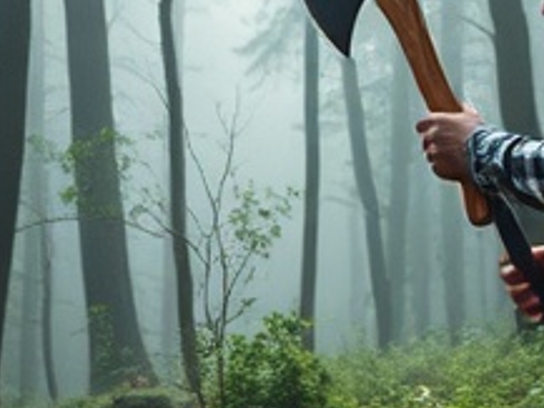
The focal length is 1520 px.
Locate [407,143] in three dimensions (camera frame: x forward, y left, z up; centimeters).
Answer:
(3798, -334, 151)

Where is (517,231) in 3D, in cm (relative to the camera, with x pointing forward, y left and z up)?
(288, -46, -5)

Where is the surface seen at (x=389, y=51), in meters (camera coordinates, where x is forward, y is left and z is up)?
(43.24, -3.32, 4.35)

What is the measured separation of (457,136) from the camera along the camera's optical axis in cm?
270

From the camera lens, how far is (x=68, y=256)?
68050mm

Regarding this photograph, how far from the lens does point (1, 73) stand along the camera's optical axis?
15092 millimetres

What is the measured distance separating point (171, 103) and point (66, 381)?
44.1m

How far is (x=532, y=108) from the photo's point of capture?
16787 mm

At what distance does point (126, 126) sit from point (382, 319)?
50.1 meters

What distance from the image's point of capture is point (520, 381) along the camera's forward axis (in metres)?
11.8

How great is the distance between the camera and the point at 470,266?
61524mm

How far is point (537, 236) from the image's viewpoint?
1494cm

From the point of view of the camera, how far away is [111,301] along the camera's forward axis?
68.6 ft

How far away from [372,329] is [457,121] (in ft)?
200

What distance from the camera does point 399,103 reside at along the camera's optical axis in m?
39.2
